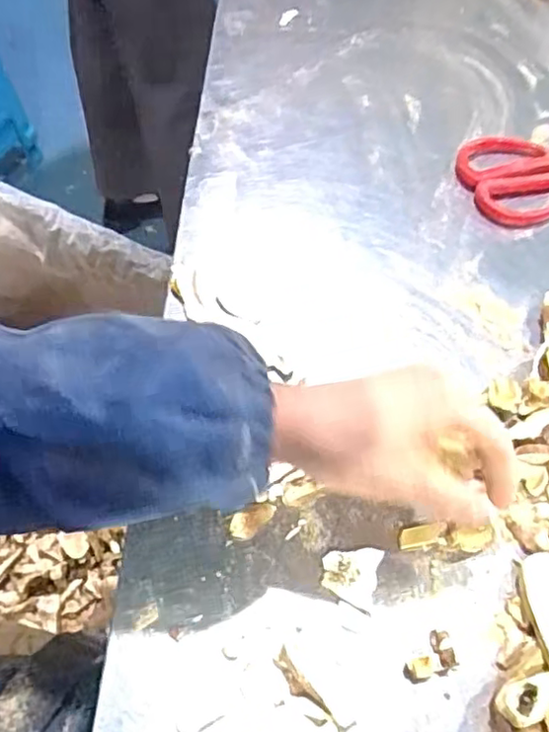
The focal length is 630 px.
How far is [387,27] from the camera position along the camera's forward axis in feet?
2.092

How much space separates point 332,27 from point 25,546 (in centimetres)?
59.2

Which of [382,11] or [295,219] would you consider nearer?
[295,219]

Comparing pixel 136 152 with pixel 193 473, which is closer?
pixel 193 473

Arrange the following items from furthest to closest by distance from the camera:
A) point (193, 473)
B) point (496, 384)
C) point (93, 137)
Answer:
point (93, 137), point (496, 384), point (193, 473)

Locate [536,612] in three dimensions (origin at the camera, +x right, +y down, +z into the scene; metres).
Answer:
(0.133, 0.125, 0.308)

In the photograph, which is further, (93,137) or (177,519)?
(93,137)

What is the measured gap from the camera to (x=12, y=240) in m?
0.655

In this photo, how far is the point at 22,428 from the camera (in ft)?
0.843

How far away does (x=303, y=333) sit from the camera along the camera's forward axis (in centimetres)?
43.5

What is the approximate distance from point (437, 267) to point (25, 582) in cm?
49.3

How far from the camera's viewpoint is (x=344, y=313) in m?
0.443

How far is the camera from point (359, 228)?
0.489m

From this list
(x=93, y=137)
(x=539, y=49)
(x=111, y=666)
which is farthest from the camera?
(x=93, y=137)

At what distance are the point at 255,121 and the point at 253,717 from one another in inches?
18.25

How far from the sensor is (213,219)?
0.495 m

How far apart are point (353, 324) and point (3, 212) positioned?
0.399 m

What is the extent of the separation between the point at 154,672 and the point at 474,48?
0.593 metres

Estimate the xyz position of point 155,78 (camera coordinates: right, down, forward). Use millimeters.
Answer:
(-215, -514, 1200)

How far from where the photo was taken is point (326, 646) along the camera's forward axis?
30.6 cm

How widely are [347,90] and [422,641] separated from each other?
1.538 ft

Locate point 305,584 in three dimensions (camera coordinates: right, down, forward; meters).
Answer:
(0.017, 0.117, 0.326)

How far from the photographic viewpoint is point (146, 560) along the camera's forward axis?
0.339 m
